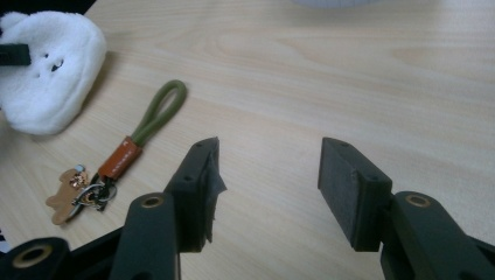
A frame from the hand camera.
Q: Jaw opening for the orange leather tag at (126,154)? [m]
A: about 0.015 metres
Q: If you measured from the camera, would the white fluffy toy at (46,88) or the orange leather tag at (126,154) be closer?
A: the orange leather tag
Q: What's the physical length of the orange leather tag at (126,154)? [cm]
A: about 3.8 centimetres
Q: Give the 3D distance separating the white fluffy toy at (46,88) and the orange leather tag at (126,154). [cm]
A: about 17.0 centimetres
